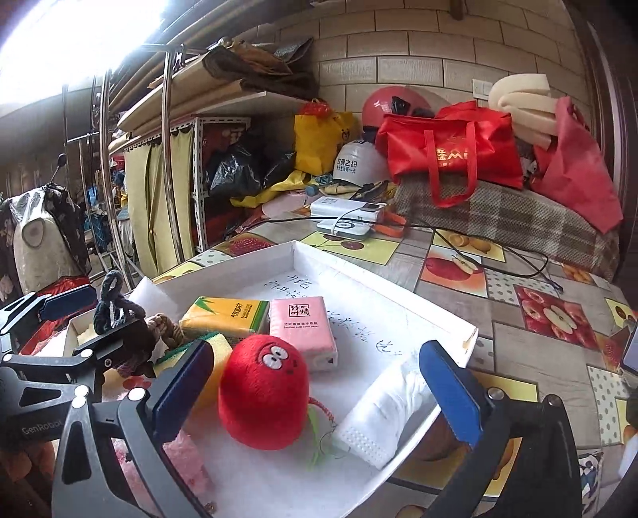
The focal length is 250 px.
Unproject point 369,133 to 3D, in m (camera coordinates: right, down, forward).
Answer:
(0.175, -0.447, 0.699)

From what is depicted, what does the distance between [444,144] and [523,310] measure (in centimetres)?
45.0

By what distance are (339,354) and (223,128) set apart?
1059 mm

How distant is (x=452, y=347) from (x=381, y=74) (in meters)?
1.038

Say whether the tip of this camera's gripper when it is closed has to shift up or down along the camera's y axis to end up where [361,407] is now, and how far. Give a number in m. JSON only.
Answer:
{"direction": "down", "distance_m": 0.041}

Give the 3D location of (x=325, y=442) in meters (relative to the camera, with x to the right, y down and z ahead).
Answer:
(0.006, 0.111, 0.131)

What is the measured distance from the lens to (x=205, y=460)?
11.0 centimetres

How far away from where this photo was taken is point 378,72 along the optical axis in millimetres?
739

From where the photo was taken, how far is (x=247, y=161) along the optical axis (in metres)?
0.848

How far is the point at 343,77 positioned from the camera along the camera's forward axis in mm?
817

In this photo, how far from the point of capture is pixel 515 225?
1.524ft

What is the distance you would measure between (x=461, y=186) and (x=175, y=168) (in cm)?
105.9

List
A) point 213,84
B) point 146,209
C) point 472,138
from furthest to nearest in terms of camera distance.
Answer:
point 146,209 → point 213,84 → point 472,138

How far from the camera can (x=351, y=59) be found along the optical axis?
75.9cm

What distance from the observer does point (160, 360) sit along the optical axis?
0.142 meters

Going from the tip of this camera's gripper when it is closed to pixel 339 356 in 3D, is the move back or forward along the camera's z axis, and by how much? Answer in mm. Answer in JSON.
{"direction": "forward", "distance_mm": 72}

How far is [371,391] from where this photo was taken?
0.437ft

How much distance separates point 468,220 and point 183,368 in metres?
0.663

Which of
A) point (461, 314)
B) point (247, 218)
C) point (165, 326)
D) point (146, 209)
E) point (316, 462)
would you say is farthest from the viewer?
point (146, 209)

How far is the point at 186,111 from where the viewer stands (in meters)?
0.697

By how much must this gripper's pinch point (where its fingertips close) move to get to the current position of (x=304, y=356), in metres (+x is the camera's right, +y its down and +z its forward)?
(-0.009, 0.026, 0.042)

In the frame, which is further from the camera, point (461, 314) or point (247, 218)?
point (247, 218)

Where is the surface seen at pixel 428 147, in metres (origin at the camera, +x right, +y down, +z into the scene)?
(0.279, -0.306, 0.512)

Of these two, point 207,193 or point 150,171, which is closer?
point 207,193

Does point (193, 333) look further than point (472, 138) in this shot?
No

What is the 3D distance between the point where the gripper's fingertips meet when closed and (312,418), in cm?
6.8

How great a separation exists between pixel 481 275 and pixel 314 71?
1.100 m
